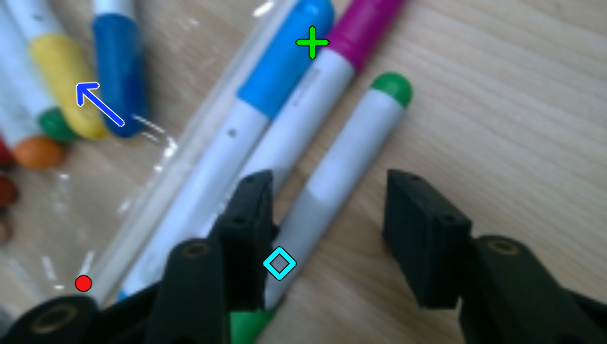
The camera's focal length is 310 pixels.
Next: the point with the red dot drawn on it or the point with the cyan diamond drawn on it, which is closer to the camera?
The point with the cyan diamond drawn on it
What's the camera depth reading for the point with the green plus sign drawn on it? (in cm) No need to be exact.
Around 11 cm
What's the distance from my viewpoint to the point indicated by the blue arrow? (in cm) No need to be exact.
Around 12 cm
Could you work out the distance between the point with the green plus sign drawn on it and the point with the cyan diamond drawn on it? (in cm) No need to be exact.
Around 8 cm
